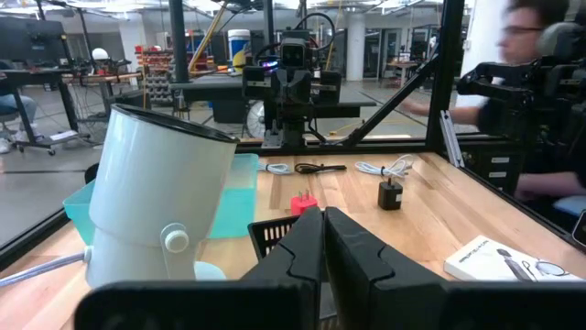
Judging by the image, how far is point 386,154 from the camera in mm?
775

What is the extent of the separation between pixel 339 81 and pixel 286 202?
0.257 m

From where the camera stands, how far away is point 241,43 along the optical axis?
5.365ft

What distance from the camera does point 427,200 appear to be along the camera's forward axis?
525mm

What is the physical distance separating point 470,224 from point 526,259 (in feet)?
0.346

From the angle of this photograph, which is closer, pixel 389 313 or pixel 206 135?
pixel 389 313

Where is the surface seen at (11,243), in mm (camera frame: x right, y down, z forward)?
(-386, 104, 399)

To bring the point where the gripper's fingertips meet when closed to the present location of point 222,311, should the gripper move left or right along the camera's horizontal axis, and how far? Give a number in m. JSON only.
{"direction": "left", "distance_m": 0.019}

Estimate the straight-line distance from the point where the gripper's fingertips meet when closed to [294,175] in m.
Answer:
0.535

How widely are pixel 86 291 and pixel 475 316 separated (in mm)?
390

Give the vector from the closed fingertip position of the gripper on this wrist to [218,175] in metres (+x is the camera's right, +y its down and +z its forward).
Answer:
(-0.078, -0.011, 0.152)

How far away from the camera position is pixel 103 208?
0.752ft

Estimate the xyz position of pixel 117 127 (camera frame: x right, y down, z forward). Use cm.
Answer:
(-13.5, -3.0, 22.3)

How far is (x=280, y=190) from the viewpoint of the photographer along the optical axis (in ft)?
1.911

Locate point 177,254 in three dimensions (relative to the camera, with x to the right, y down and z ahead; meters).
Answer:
(-0.095, 0.070, 0.237)

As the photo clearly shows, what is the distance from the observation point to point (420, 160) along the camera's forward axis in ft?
2.319

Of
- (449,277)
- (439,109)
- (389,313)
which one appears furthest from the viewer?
(439,109)

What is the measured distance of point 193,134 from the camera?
230 millimetres

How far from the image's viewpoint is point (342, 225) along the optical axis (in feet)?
0.285

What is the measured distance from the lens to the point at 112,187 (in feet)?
0.747

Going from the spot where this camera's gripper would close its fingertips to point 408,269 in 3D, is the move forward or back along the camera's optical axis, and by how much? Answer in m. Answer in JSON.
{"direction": "back", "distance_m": 0.048}

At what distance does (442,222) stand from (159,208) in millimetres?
406

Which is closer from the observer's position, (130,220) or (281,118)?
(130,220)

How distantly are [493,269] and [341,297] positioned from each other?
336mm

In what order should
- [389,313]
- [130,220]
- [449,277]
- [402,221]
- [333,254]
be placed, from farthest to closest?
[402,221]
[449,277]
[130,220]
[333,254]
[389,313]

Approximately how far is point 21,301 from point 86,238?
0.312ft
